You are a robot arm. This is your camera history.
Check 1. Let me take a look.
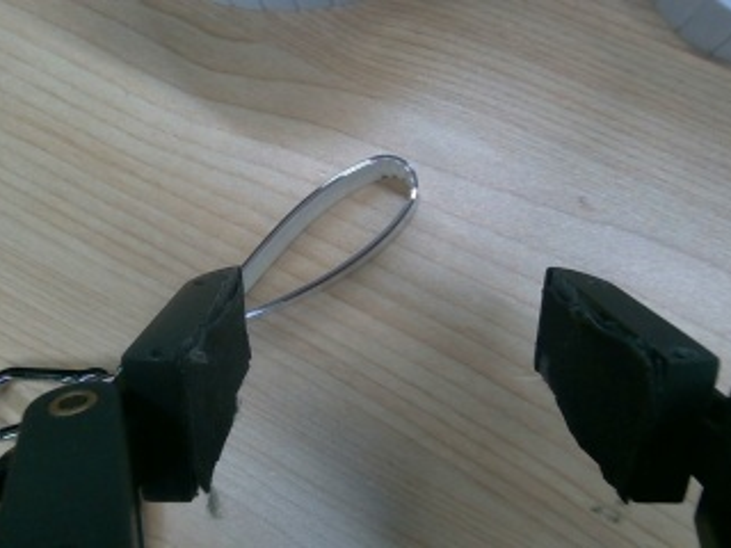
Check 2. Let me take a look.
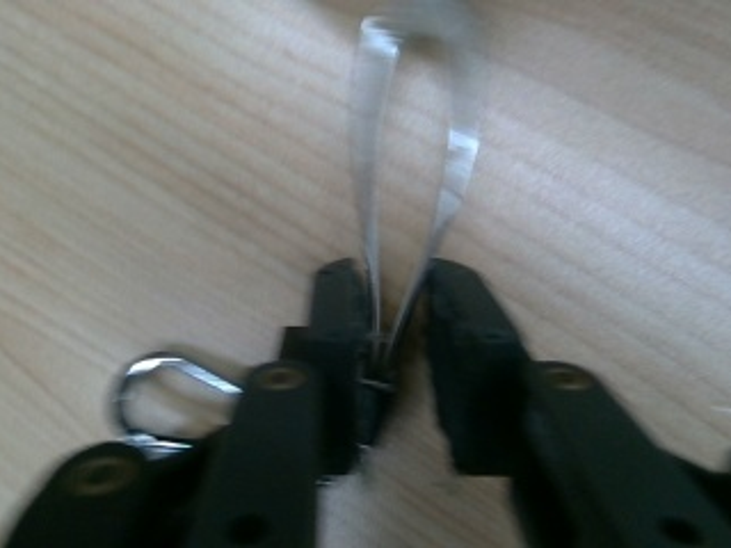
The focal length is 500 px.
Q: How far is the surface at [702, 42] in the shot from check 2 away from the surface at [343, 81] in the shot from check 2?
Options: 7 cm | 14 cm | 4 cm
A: 7 cm
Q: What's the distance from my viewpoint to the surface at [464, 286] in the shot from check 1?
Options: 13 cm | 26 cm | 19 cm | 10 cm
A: 13 cm
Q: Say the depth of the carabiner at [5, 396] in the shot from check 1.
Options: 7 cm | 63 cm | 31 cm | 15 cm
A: 15 cm
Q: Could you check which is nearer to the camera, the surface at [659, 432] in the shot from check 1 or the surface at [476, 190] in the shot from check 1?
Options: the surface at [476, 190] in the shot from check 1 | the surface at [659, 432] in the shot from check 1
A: the surface at [659, 432] in the shot from check 1
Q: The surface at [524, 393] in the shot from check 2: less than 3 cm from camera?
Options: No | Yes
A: No
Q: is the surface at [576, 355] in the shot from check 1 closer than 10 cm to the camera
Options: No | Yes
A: Yes
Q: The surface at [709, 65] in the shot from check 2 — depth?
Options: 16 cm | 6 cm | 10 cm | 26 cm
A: 10 cm
